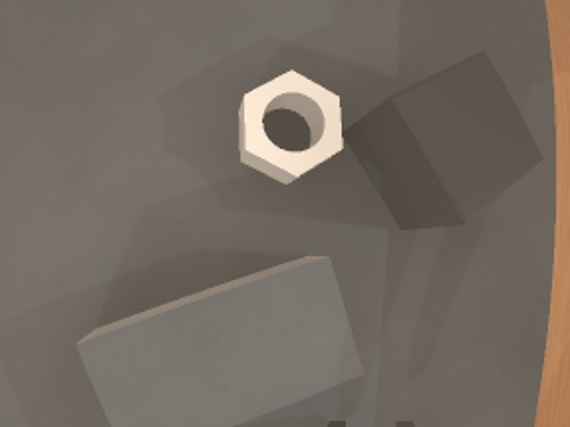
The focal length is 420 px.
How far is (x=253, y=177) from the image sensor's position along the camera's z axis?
15.0 centimetres

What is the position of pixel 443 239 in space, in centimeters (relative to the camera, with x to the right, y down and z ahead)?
(6.4, 1.0, 16.4)

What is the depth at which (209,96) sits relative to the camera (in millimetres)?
149

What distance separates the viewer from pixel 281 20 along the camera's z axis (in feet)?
0.516

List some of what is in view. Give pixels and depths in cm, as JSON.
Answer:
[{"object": "block", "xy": [221, 356], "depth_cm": 11.8}, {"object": "nut", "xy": [300, 102], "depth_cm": 14.5}]

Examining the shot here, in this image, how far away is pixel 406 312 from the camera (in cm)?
15.7

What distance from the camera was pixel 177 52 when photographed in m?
0.148

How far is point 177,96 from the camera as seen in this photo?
5.79 inches

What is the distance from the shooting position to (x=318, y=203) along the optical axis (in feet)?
0.505

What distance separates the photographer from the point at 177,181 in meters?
0.144
